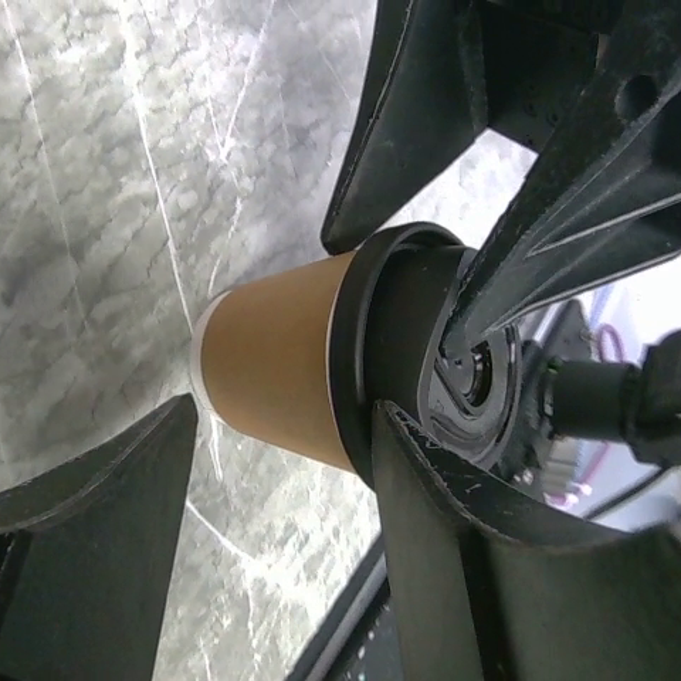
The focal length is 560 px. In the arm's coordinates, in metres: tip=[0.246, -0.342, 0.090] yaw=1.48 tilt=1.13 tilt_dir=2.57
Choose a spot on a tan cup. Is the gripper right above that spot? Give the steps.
Tan cup: at (263, 336)
Where the gripper would land: (136, 398)
Error right in the picture ≈ 0.017 m
Error up in the picture ≈ 0.022 m
Picture right, in the arm's axes = (cos(yaw), sin(yaw)) = (cos(1.48), sin(1.48)) = (0.091, 0.996)
Picture up, in the arm's axes = (-sin(yaw), cos(yaw)) = (-0.996, 0.091)
Move = error right × picture right + error up × picture up = 0.017 × (0.091, 0.996) + 0.022 × (-0.996, 0.091) = (-0.020, 0.019) m
Goal = tip + move = (0.246, -0.342) + (-0.020, 0.019) = (0.226, -0.323) m
Distance to move = √((-0.020)² + 0.019²) = 0.028 m
Lined up (within 0.02 m)? 0.028 ≥ 0.02, so no
